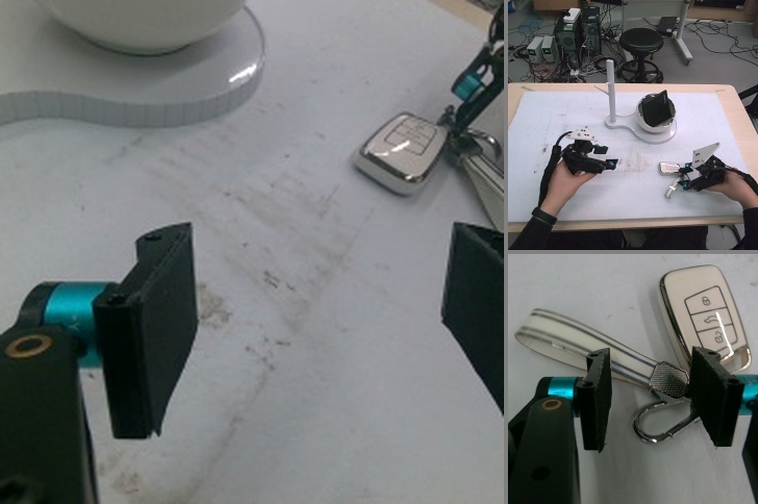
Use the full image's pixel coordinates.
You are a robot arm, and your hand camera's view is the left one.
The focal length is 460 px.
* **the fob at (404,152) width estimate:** 4 cm.
